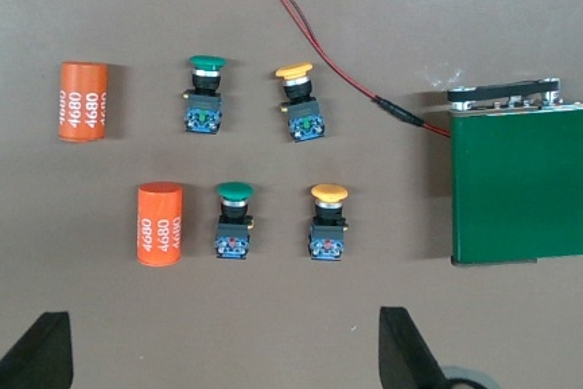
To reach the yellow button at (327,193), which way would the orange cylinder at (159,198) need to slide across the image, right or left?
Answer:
Right
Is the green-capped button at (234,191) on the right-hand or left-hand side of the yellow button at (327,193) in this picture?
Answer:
Left
